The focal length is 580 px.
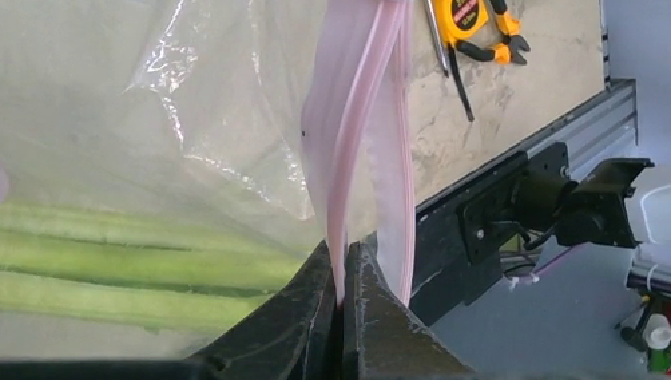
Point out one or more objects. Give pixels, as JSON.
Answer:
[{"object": "pink zipper", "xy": [361, 97]}]

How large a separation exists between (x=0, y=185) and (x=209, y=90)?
135 mm

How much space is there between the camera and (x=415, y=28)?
511 millimetres

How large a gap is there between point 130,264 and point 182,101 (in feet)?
0.365

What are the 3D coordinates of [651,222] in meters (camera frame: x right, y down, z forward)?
(0.279, 0.029, 0.491)

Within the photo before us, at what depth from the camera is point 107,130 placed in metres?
0.360

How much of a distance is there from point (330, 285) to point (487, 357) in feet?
1.985

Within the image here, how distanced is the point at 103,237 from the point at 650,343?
2.870ft

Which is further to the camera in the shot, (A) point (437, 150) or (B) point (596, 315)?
(B) point (596, 315)

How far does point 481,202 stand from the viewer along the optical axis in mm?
597

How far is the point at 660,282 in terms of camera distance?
0.847 m

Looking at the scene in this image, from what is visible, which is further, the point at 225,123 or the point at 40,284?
the point at 225,123

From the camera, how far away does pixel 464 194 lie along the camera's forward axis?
58.3 cm

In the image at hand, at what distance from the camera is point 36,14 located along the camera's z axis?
0.330m

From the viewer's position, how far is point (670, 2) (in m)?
0.695

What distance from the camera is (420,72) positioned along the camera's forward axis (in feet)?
1.726

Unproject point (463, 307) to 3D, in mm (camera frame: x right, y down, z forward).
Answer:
(137, 124, 615)

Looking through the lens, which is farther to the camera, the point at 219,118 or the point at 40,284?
the point at 219,118
